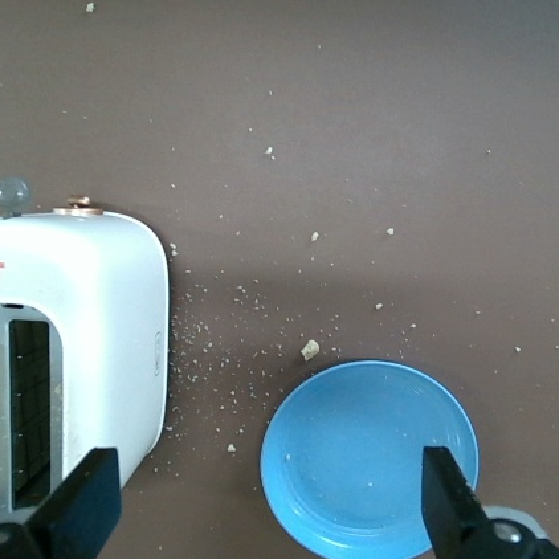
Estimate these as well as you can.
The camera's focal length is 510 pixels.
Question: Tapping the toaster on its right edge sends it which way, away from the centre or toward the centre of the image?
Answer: away from the centre

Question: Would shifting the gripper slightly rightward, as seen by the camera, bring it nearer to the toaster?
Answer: no

